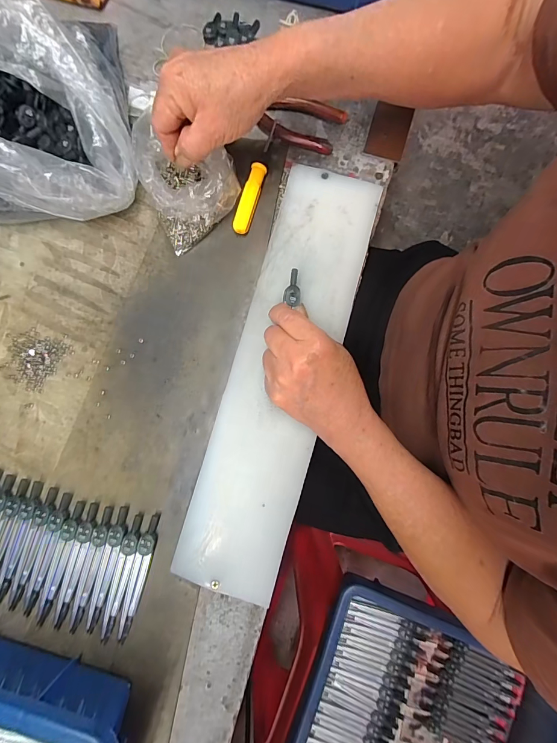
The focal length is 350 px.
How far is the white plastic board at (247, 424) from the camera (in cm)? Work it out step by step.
Edges: (336, 173), (216, 591)
Physical size ≈ 40.2 cm
Size in pixels = √((336 - 216)² + (591 - 173)²) = 435 px
Depth = focal length · physical size / size in pixels = 350 · 40.2 / 435 = 32.3 cm
